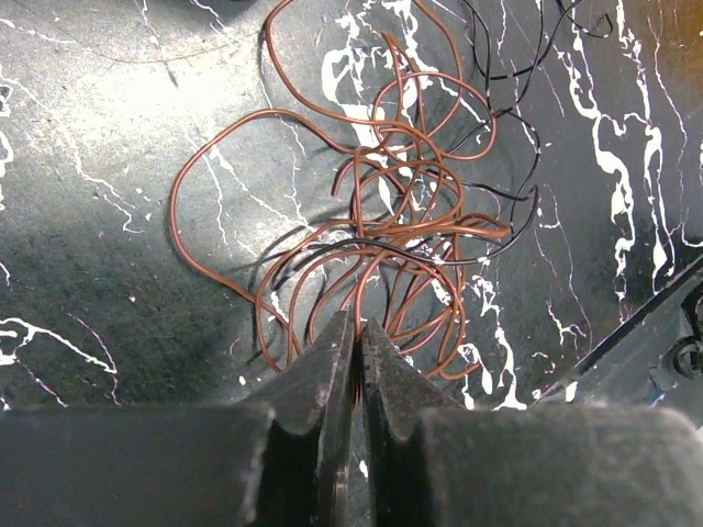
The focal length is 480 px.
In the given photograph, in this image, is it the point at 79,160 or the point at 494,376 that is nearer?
the point at 79,160

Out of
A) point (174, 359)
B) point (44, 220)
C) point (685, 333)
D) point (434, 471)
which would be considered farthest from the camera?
point (685, 333)

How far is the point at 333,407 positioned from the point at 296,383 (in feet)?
0.042

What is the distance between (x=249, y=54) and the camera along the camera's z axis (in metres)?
0.176

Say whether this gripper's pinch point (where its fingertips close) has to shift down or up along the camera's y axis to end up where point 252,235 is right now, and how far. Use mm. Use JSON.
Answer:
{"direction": "up", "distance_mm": 30}

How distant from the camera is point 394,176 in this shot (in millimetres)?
211

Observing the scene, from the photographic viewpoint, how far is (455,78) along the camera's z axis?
21.9cm

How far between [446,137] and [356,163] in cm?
5.1

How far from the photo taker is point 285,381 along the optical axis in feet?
0.303

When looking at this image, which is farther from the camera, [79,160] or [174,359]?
[174,359]

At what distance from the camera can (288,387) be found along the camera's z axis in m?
0.089

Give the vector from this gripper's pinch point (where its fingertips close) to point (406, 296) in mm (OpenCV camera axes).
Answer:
(25, -3, 73)

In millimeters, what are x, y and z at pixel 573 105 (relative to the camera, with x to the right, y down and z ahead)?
(123, -87, 259)

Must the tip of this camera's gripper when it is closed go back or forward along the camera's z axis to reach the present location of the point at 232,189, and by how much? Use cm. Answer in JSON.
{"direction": "forward", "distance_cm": 3.0}

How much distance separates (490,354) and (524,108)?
130 millimetres

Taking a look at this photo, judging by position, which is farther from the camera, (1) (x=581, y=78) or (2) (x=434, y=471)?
(1) (x=581, y=78)

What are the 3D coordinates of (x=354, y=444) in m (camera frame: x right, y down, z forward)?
(0.001, 0.084, 0.219)

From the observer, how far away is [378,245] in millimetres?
207

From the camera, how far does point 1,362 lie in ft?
0.500

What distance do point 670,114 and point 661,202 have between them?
0.057 meters

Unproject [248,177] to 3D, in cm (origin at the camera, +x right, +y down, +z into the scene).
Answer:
(-3.9, -3.3, 18.2)

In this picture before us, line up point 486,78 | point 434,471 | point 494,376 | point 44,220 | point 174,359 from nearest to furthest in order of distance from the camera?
1. point 434,471
2. point 44,220
3. point 174,359
4. point 486,78
5. point 494,376

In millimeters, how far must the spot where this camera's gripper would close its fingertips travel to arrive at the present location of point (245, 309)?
57

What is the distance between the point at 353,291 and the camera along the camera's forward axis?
0.207 m

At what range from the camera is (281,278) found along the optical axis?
0.193 m

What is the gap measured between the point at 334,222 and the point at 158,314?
0.077 meters

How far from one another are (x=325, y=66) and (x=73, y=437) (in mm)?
182
